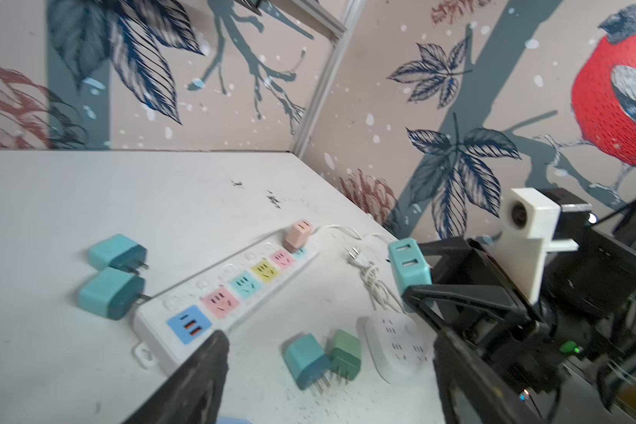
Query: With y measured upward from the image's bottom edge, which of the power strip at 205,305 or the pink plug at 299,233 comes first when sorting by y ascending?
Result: the power strip
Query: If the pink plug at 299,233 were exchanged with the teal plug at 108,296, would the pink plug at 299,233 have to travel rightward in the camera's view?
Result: no
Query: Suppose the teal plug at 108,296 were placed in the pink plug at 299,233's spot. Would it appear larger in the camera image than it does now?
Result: no
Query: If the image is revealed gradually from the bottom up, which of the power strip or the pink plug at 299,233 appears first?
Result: the power strip
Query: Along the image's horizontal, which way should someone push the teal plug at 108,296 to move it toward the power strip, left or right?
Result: right
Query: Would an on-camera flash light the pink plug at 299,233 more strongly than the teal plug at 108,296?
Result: no
